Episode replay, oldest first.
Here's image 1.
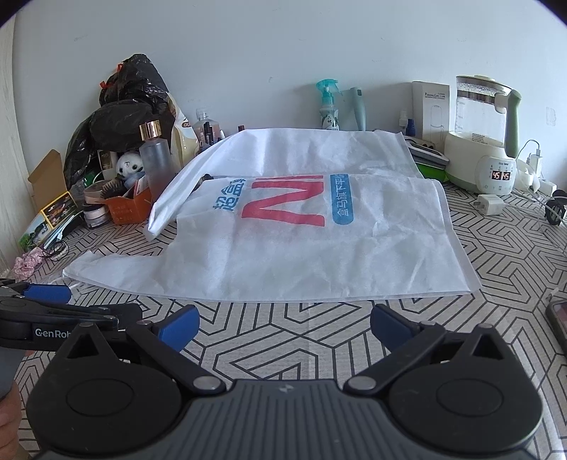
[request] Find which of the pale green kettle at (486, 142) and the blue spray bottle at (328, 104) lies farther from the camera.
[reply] It would be the blue spray bottle.
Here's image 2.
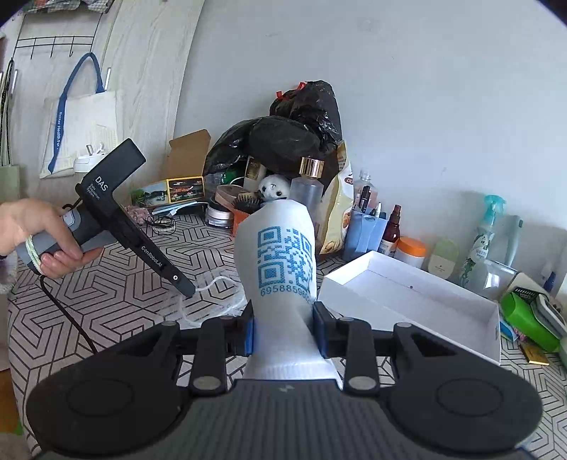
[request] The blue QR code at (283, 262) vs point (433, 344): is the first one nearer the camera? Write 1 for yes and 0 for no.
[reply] 0
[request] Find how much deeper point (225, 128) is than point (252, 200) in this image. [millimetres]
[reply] Something like 309 mm.
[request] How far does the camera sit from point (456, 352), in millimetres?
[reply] Its depth is about 61 mm.
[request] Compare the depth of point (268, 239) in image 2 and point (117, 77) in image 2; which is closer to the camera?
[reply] The nearer one is point (268, 239) in image 2.
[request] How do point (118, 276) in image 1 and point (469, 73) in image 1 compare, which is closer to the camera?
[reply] Point (118, 276) in image 1, by the look of it.
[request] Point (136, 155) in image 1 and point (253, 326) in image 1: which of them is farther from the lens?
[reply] Looks like point (136, 155) in image 1.
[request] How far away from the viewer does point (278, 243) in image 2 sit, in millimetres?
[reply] Point (278, 243) in image 2 sits about 148 mm away.
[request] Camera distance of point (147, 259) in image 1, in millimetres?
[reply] It's roughly 349 mm from the lens.
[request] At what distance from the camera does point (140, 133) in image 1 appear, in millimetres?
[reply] Depth: 396 mm.
